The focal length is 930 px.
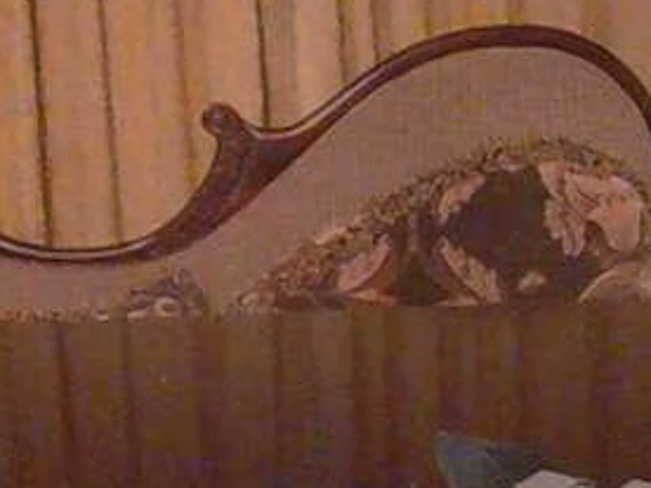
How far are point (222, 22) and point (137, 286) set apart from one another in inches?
34.32

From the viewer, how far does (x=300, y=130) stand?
5.813ft

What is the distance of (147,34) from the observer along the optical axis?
87.97 inches

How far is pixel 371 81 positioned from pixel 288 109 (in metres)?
0.548

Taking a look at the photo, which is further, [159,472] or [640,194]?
[640,194]

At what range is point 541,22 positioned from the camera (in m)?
2.281

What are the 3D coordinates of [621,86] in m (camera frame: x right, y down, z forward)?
(0.522, -0.285, 1.755)

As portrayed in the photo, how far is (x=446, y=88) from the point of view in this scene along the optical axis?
1728 mm

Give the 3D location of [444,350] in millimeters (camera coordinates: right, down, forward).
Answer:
(60, 56, 500)

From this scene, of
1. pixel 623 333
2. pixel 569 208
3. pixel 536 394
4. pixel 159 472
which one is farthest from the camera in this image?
pixel 569 208

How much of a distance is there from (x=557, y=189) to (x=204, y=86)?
40.70 inches

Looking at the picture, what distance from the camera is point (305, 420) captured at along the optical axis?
401 millimetres

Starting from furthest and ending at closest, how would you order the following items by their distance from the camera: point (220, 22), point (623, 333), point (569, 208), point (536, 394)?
point (220, 22) > point (569, 208) > point (623, 333) > point (536, 394)

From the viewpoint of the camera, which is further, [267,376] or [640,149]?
[640,149]

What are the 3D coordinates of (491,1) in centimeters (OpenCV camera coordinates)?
(38.5, -57.6, 226.6)

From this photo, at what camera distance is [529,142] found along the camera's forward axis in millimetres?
1536

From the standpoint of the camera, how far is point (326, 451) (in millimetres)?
368

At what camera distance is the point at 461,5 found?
2.264m

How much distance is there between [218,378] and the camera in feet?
1.499

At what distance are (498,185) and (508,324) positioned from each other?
3.223 ft

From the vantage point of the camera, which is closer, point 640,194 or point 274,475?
point 274,475

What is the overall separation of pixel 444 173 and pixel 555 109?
0.317 metres

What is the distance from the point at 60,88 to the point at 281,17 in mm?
577
